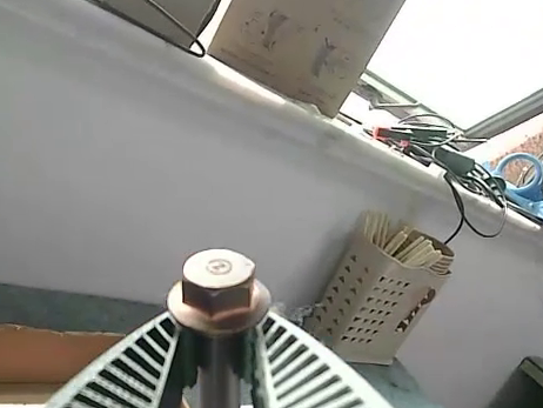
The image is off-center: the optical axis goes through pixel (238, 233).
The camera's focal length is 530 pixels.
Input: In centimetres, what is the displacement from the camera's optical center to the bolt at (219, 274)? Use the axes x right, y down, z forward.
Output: (-0.4, 0.9, 11.8)
